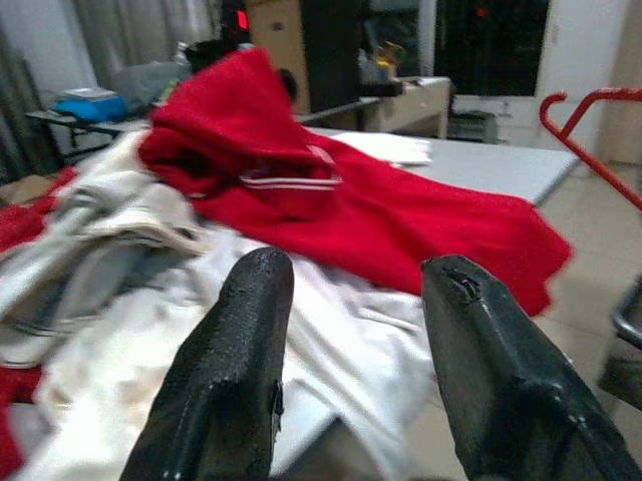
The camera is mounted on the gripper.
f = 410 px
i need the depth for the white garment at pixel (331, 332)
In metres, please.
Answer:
around 0.277 metres
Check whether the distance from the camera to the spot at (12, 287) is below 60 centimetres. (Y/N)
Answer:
Y
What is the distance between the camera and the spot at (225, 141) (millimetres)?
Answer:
around 339 millimetres
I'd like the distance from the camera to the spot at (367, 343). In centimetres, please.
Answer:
around 28.3 centimetres
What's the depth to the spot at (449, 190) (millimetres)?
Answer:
around 453 millimetres
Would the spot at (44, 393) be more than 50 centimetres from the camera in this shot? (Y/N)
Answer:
N
